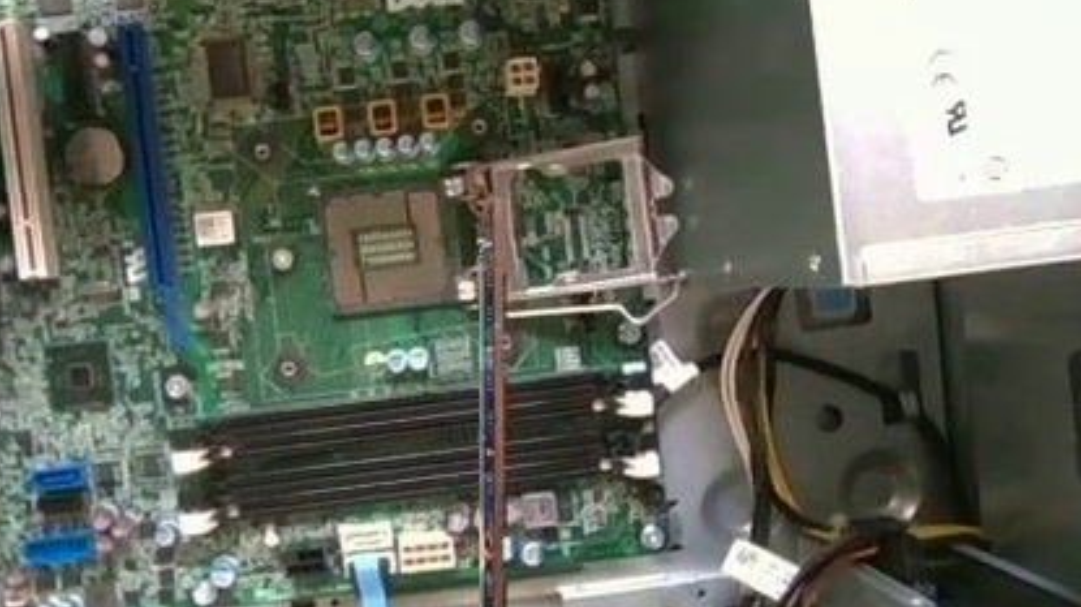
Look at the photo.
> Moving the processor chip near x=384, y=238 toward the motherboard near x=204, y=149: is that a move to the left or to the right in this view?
Left.
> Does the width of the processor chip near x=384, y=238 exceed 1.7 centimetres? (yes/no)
Yes.
